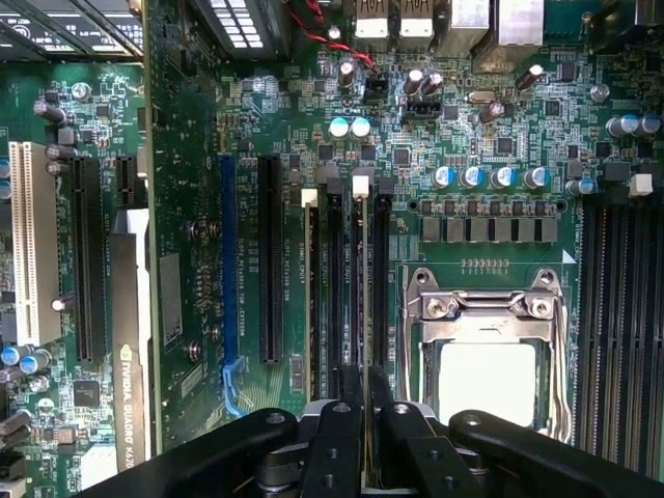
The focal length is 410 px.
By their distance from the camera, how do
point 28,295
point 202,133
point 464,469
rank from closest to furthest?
point 464,469
point 202,133
point 28,295

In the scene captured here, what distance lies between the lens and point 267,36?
15.8cm

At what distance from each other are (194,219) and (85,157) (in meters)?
0.074

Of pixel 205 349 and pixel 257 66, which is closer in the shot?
pixel 205 349

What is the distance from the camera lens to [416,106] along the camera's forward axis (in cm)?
17.3

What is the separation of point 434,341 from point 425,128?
0.094m

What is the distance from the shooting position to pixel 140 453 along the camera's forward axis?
11.7 centimetres

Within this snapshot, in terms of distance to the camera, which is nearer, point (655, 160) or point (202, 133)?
point (202, 133)

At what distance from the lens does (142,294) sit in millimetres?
115

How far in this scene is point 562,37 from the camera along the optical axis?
175mm

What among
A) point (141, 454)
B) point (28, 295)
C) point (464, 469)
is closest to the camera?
point (464, 469)

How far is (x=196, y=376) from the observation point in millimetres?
143

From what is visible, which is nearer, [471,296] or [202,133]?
[202,133]

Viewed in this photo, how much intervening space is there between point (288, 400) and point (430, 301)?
0.079 metres

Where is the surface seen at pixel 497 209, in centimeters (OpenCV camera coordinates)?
(7.4, -2.0, 18.2)

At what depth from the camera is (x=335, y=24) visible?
0.167m

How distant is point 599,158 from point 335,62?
12.5 cm

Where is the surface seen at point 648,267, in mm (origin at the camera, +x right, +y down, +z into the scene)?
(143, 6, 182)

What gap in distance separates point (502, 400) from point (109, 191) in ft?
0.654

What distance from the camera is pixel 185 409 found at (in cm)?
13.3

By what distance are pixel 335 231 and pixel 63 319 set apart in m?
0.131

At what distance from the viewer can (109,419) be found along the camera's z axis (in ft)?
0.621

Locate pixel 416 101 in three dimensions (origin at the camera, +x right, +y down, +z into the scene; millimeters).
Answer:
(36, -65, 173)
